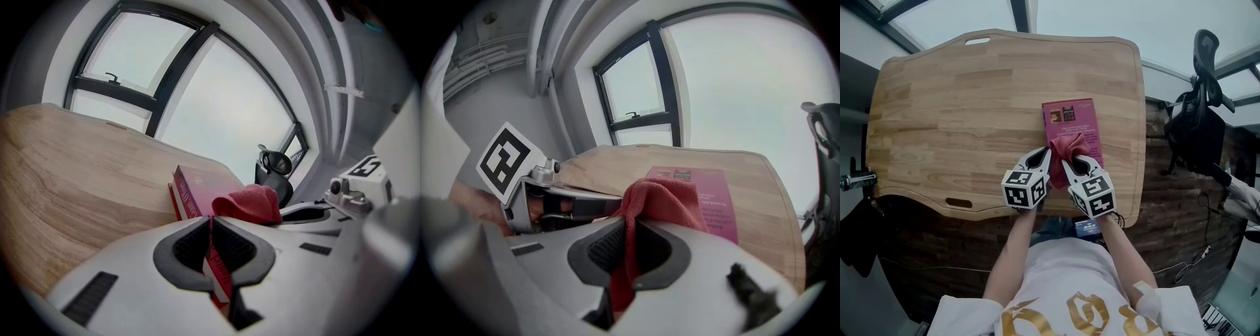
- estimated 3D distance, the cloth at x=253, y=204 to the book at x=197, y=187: 9.1 cm
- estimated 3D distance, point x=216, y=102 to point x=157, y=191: 92.8 cm
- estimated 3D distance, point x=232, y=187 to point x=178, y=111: 83.2 cm
